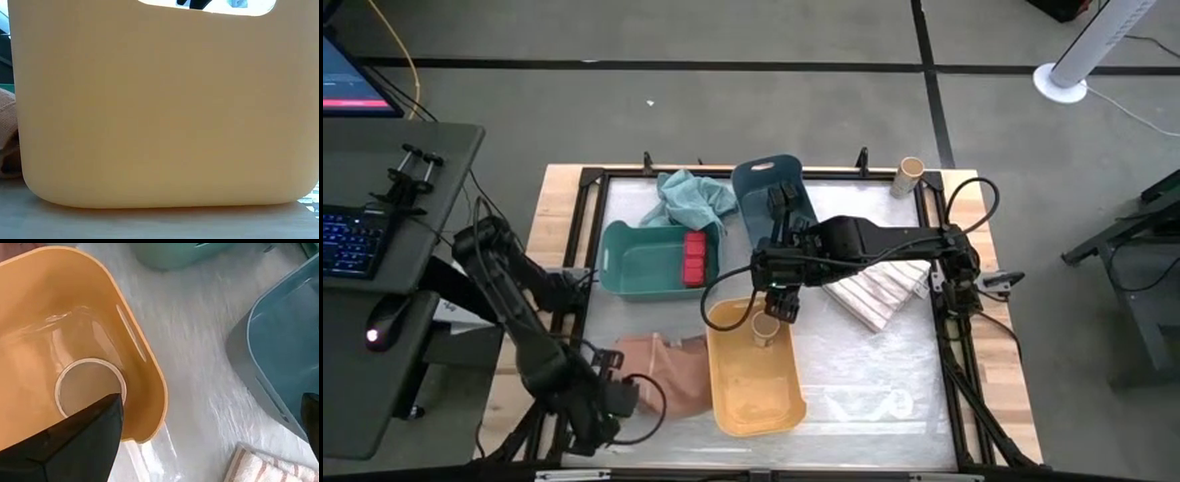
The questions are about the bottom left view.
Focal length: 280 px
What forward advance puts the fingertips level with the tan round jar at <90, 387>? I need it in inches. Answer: 4.7 in.
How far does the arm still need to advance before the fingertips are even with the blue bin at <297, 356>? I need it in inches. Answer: 10.8 in.
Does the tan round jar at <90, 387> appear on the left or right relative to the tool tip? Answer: Left.
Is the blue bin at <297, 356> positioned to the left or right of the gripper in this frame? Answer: Right.
